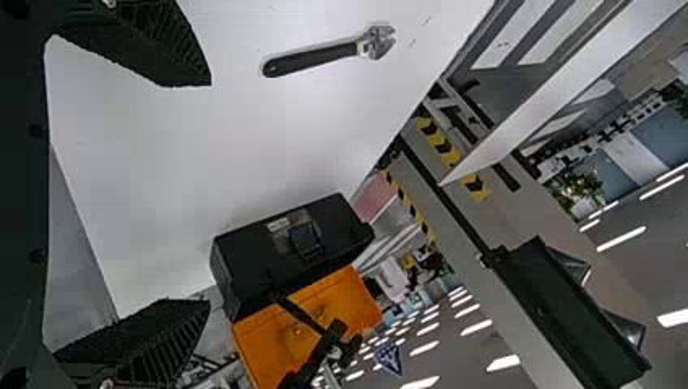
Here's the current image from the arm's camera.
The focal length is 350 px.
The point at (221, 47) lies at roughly 0.4 m from the camera.
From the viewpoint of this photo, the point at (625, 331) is 1.7 m away.
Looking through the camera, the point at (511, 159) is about 2.8 m away.
